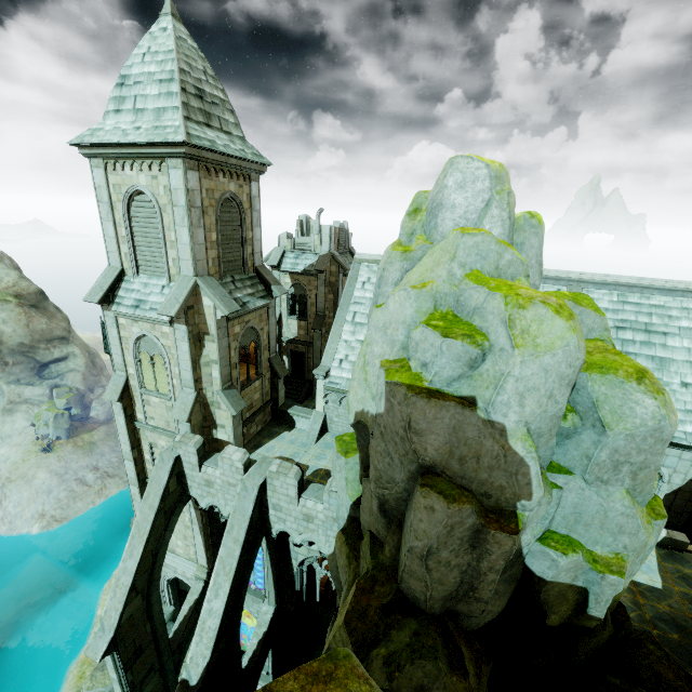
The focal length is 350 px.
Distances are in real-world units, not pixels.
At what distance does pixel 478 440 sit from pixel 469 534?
73.0 inches

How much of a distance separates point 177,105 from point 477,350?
1414 centimetres

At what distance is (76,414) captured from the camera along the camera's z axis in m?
55.7

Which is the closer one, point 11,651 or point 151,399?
point 151,399

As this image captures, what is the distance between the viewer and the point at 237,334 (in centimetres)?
1639

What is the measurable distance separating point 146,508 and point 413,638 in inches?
485

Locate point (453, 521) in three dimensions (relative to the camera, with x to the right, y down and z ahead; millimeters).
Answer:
(2004, 3273, 6445)

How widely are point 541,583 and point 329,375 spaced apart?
13.0 meters

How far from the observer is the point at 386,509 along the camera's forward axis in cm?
900

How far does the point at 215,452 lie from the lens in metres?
15.8

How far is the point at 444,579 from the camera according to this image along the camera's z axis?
7.12 metres

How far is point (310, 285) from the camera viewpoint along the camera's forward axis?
2809 cm

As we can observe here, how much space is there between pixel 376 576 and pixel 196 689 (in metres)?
9.30

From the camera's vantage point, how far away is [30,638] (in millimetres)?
35156

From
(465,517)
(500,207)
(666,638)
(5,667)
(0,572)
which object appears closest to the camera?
(465,517)

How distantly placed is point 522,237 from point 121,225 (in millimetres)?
15716

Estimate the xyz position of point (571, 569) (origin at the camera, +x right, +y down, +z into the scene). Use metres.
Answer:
(5.08, 5.03, 7.80)

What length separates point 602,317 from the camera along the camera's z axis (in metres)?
8.48

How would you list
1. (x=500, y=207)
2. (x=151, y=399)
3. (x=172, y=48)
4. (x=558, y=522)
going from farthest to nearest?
(x=151, y=399) → (x=172, y=48) → (x=500, y=207) → (x=558, y=522)

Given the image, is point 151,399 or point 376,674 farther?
point 151,399

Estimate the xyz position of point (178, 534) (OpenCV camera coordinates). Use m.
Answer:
(-9.51, 10.74, 19.69)

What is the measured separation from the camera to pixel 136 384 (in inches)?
656
